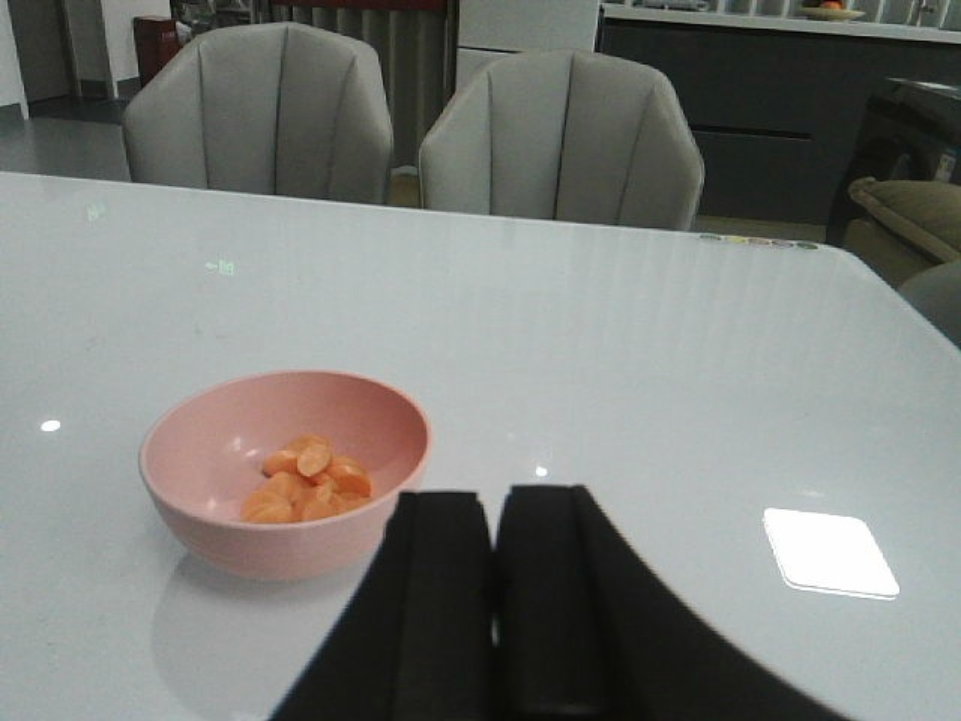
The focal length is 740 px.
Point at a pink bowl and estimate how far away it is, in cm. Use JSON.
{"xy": [204, 451], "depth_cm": 39.0}
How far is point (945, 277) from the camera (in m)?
0.762
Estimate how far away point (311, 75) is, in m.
1.354
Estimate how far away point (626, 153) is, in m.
1.270
